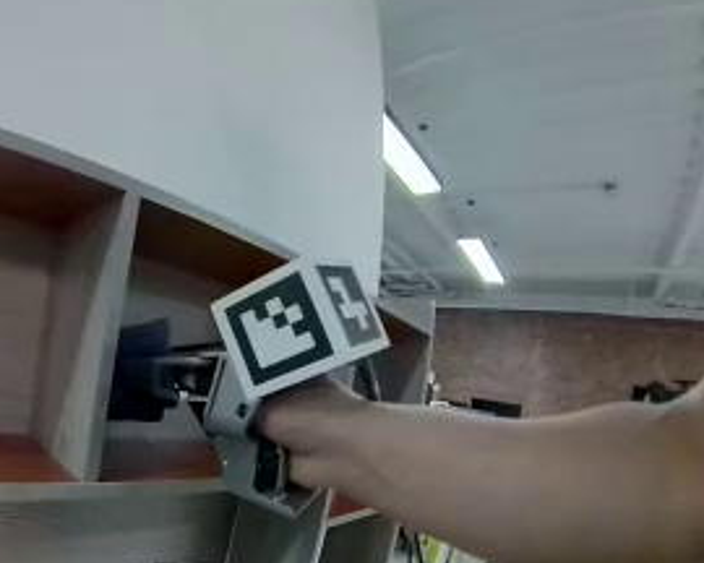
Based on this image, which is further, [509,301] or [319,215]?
[509,301]

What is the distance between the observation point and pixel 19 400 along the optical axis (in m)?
0.25

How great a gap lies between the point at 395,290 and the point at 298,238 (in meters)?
5.00

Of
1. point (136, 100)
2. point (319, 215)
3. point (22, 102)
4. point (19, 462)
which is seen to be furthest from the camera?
point (319, 215)

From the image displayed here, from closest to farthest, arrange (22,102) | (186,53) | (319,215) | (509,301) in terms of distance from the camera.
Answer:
(22,102) → (186,53) → (319,215) → (509,301)

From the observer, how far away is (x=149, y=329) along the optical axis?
294mm

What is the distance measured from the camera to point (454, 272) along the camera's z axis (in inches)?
204.61

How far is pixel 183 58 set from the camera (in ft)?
1.54

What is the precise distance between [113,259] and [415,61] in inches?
96.60

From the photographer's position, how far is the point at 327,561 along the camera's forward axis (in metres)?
0.66

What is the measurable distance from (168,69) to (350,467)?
486 mm

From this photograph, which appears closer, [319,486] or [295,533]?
[319,486]

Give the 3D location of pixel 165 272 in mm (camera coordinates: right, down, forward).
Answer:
(-202, -17, 413)

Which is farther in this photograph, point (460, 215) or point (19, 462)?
point (460, 215)

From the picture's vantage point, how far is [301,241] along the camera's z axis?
0.64 meters

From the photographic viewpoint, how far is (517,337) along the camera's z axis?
539.0cm

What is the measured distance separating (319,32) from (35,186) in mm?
729

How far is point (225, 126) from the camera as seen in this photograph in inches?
20.48

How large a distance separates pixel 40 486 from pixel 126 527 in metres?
0.24

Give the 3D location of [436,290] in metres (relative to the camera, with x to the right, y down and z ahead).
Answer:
(1.100, 0.105, 5.591)

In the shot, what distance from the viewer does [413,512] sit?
0.23 metres

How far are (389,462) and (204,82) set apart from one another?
19.80 inches

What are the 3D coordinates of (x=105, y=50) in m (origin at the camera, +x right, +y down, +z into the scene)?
(-0.241, -0.278, 0.370)
